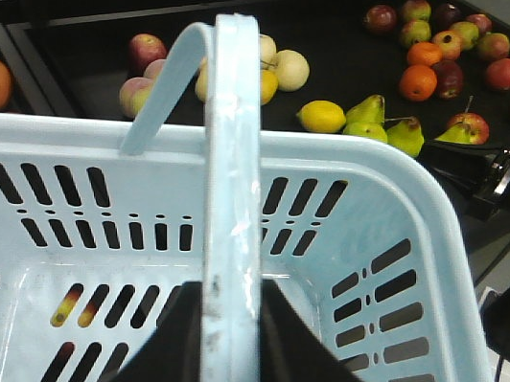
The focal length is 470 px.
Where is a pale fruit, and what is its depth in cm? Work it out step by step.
Position in the image: (289, 65)
Opposite edges: (280, 51), (299, 88)
Size in pixels = sqrt((299 - 280)^2 + (88 - 51)^2) = 42 px
Actual size ≈ 8.3 cm
Distance = focal length * actual size / size in pixels = 470 * 8.3 / 42 = 92.9 cm
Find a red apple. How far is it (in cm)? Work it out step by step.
Position in the image: (147, 48)
Opposite edges: (131, 60), (160, 39)
Size in pixels = sqrt((160 - 131)^2 + (60 - 39)^2) = 36 px
Actual size ≈ 7.2 cm
Distance = focal length * actual size / size in pixels = 470 * 7.2 / 36 = 94.0 cm
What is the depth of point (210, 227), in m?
0.109
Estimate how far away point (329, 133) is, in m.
0.882
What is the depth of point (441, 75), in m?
1.031
